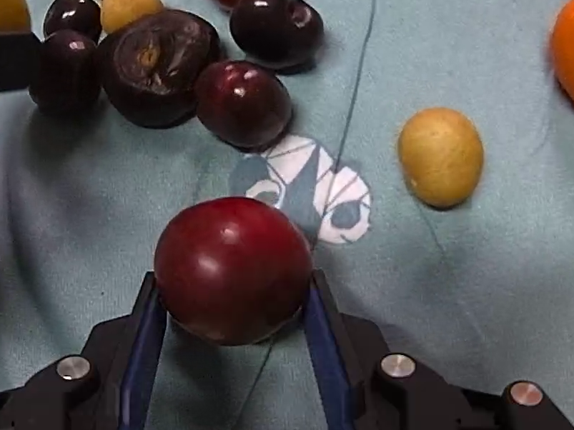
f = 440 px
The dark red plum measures 0.039 meters across.
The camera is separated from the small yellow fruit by 0.109 meters.
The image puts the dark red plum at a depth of 0.097 meters.
